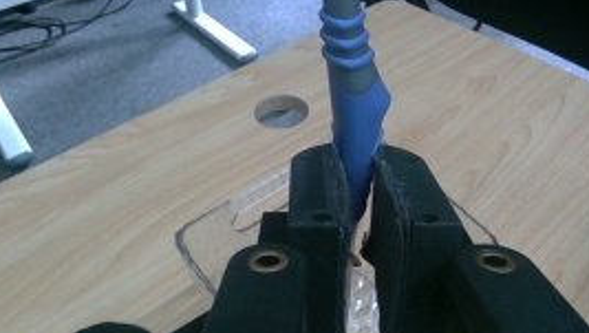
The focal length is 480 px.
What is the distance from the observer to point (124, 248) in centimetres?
33.9

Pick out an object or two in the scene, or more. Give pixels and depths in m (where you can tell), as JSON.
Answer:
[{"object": "clear plastic box", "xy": [210, 230]}, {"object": "grey shaft", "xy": [351, 95], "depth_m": 0.092}]

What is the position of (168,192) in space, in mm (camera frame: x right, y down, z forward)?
(-97, 21, 375)

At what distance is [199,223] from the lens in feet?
0.665

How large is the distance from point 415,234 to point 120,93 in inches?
61.71

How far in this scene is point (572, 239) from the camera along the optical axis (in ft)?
1.073

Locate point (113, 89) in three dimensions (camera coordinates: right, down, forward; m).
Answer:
(-0.571, -0.244, 1.533)

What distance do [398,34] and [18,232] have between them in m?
0.413

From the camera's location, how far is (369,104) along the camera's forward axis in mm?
93

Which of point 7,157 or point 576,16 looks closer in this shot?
point 576,16

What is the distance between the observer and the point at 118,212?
0.363 metres

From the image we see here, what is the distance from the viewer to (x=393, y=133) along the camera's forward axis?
413 millimetres

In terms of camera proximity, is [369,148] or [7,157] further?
[7,157]

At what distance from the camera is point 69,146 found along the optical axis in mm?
1351

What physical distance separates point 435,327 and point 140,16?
198.6 centimetres

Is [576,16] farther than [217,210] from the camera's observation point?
Yes

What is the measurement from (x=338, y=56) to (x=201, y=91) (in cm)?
39.8

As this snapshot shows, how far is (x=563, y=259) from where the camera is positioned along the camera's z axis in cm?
31.6
